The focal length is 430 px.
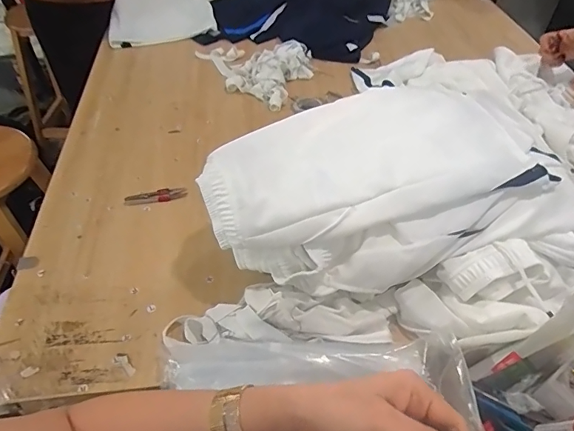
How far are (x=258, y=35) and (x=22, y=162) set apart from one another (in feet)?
2.15

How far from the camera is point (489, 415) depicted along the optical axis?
0.50 metres

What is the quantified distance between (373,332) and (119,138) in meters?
0.62

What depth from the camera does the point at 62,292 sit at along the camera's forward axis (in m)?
0.60

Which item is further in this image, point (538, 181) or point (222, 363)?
point (538, 181)

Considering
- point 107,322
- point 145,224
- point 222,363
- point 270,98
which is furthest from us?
point 270,98

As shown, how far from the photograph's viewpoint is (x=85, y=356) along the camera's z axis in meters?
0.54

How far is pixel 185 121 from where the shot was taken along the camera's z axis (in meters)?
0.88

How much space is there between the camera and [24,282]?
0.61 metres

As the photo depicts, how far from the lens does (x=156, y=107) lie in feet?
3.00

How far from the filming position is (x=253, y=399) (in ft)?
1.05

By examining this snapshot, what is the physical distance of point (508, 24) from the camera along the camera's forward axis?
4.182 feet

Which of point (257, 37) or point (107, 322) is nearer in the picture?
point (107, 322)

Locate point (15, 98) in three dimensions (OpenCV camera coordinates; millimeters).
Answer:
(-1168, -501, 1846)

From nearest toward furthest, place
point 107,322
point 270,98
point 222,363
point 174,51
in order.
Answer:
point 222,363
point 107,322
point 270,98
point 174,51

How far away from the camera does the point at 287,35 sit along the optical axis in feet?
3.78

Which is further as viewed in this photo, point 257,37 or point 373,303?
point 257,37

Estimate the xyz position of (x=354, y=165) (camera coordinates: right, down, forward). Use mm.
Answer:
(89, -65, 563)

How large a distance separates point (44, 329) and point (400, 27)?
113.8cm

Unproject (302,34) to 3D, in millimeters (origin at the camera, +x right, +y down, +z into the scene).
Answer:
(41, -487, 1157)

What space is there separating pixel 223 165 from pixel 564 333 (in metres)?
0.44

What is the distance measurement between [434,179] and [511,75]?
0.60 m

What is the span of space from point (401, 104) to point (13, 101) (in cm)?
181.5
